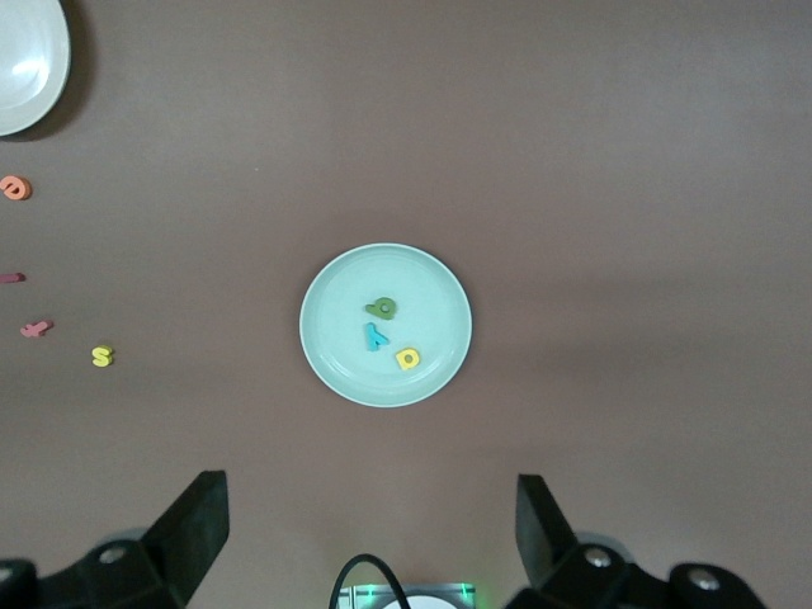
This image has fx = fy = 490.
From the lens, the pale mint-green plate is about 598 mm away.
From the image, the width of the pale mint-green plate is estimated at 199 mm.
